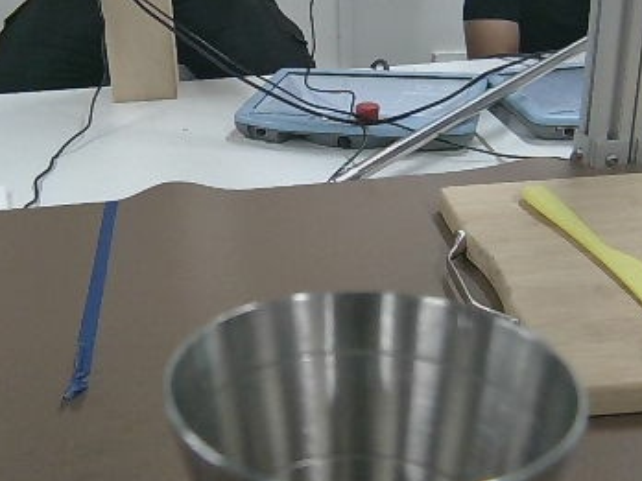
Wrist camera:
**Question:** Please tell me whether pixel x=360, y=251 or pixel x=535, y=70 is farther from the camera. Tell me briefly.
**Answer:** Pixel x=535, y=70 is more distant.

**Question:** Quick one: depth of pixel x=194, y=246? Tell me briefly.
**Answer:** The depth is 57.8 centimeters.

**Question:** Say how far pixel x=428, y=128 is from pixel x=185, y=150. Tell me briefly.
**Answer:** Best guess: 29.7 centimeters.

